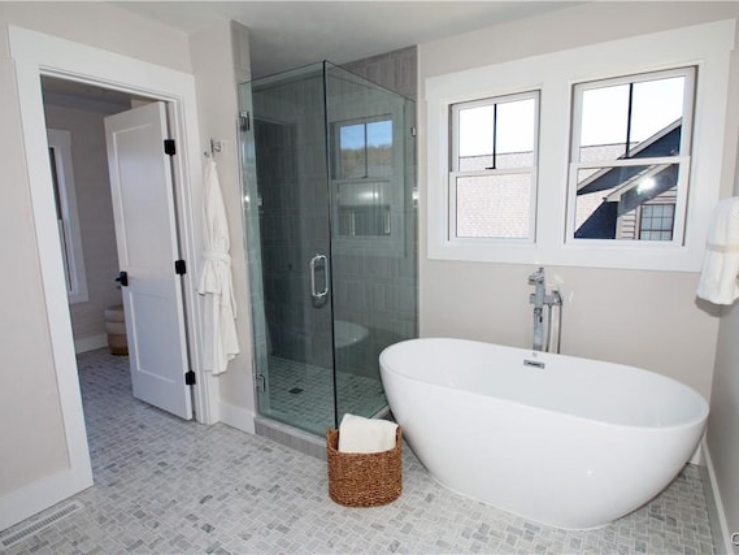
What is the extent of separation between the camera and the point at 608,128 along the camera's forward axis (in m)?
2.40

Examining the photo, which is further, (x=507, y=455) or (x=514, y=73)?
(x=514, y=73)

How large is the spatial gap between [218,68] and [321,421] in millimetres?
2228

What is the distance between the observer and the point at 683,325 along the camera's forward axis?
2.24 meters

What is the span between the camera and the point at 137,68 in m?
2.30

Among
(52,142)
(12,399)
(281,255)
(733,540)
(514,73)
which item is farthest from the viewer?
(52,142)

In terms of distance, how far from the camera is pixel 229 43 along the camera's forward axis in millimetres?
2420

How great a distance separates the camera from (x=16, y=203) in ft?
6.22

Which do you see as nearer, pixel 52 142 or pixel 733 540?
pixel 733 540

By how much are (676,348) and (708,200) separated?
79 centimetres

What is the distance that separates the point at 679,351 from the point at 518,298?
87 centimetres

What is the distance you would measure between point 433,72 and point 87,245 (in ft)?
12.9

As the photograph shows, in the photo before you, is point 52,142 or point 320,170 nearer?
point 320,170

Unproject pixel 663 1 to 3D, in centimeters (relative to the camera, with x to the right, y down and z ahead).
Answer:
(146, -137, 210)

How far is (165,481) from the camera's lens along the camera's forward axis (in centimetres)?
228

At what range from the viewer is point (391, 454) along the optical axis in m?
2.04

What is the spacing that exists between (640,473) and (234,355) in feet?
7.26

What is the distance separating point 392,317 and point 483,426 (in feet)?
4.33

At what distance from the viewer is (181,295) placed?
2.76m

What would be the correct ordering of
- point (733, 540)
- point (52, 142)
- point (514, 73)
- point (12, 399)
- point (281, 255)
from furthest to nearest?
point (52, 142) > point (281, 255) > point (514, 73) > point (12, 399) > point (733, 540)

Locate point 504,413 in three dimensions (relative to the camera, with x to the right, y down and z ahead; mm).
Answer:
(566, 571, 1767)

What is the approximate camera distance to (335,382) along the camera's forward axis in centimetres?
259

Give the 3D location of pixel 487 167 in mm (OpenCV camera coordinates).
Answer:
(779, -728, 2781)
